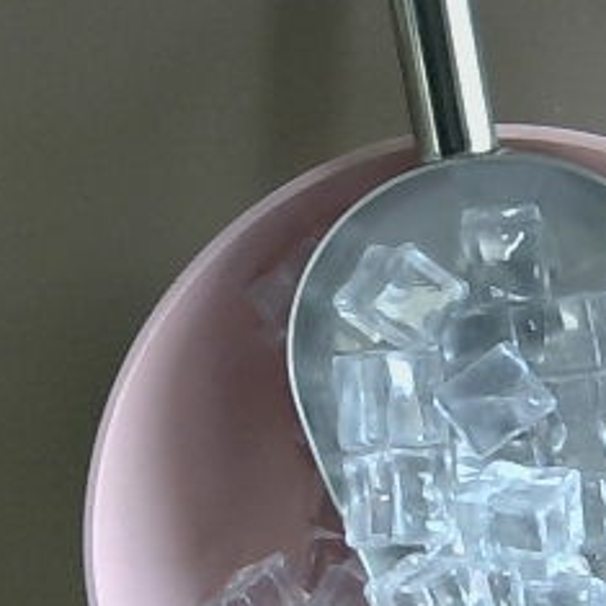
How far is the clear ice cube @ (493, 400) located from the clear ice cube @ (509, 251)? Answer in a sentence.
I get 3.7 centimeters.
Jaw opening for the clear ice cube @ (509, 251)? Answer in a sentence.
My estimate is 2.2 centimeters.
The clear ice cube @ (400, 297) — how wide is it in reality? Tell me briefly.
Around 2.4 centimeters, I'd say.
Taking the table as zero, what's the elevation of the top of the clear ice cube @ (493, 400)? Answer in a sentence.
Its top is 9.4 centimeters up.
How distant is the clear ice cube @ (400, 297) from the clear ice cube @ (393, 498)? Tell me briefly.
Around 4.9 centimeters.
